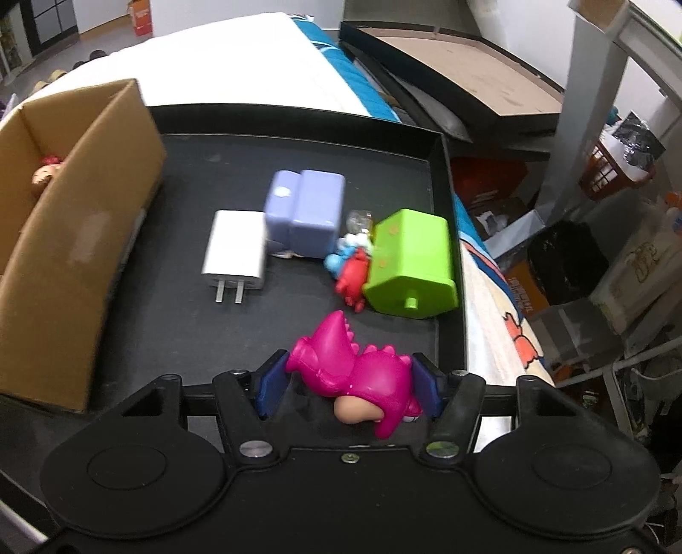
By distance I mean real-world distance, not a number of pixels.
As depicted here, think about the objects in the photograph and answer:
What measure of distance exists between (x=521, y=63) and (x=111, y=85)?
0.71 m

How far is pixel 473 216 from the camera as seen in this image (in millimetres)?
547

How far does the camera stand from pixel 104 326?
15.2 cm

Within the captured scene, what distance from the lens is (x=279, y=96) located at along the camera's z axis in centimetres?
26.7

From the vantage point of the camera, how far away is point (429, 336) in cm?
18.5

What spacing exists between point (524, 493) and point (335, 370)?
8.3 centimetres

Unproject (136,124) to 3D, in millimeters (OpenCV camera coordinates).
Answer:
(-122, -90, 135)

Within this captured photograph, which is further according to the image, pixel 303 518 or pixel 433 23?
pixel 433 23

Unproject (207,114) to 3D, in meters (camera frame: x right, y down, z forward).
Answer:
(-0.115, -0.134, 0.213)

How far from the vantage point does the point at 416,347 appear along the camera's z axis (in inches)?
7.14

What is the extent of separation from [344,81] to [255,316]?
26.5 centimetres

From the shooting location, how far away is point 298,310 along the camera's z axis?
0.18m

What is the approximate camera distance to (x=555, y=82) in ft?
1.46

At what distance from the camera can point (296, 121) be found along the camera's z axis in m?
0.22

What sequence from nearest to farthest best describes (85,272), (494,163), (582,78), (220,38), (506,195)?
(85,272) → (582,78) → (220,38) → (494,163) → (506,195)

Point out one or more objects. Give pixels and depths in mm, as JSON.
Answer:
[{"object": "pink dinosaur toy", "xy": [358, 371], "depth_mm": 114}, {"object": "black tray", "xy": [305, 291], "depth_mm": 185}]

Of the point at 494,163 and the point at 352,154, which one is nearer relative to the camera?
the point at 352,154

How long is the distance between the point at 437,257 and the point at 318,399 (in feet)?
0.32
